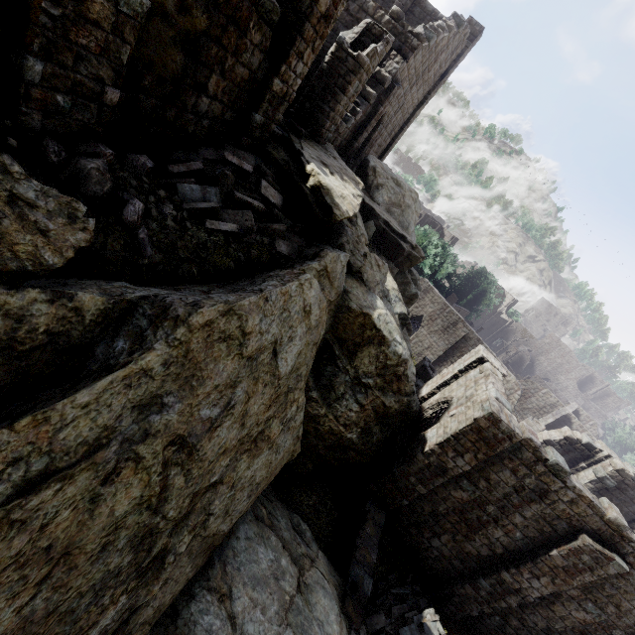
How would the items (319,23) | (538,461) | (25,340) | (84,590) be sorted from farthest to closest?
(538,461) > (319,23) > (84,590) > (25,340)

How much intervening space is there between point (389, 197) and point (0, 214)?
1882cm

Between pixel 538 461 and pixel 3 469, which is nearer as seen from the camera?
pixel 3 469

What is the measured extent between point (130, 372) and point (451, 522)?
43.5ft

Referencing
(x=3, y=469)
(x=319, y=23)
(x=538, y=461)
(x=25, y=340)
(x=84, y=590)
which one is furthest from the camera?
(x=538, y=461)

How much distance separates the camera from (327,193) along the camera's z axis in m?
9.38

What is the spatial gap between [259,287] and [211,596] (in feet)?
22.7

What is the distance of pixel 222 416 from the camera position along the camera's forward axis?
5523 millimetres

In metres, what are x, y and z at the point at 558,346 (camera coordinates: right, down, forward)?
(57.26, 6.97, 75.56)

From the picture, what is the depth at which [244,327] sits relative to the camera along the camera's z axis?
532cm

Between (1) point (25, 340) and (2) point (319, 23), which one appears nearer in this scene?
(1) point (25, 340)

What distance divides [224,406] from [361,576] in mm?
8481

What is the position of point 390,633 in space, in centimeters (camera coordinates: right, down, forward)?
(239, 1035, 1040)

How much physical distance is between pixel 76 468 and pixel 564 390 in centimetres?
9363

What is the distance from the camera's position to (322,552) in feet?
33.4

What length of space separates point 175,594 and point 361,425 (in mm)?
6763

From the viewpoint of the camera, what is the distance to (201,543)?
6.49 meters

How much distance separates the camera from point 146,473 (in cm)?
447

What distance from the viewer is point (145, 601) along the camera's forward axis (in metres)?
5.38

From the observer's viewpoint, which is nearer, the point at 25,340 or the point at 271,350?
the point at 25,340

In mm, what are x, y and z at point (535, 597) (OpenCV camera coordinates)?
(7711, 9925, 11242)

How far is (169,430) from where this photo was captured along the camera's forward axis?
4.58 m

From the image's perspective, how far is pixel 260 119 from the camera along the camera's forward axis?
8734mm
